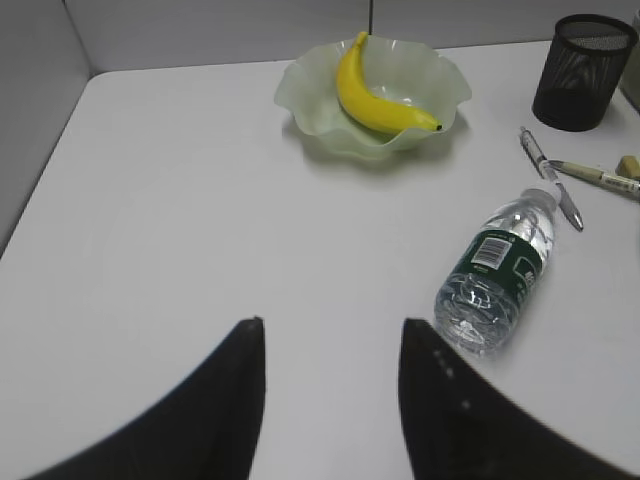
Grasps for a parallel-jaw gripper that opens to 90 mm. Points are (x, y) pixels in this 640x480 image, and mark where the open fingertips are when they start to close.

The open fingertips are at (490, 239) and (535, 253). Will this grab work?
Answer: No

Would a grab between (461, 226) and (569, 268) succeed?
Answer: Yes

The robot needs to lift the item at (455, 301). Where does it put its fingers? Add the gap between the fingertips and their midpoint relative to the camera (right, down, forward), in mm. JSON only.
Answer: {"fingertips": [[470, 227], [560, 267]], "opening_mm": 77, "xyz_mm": [162, 21, 416]}

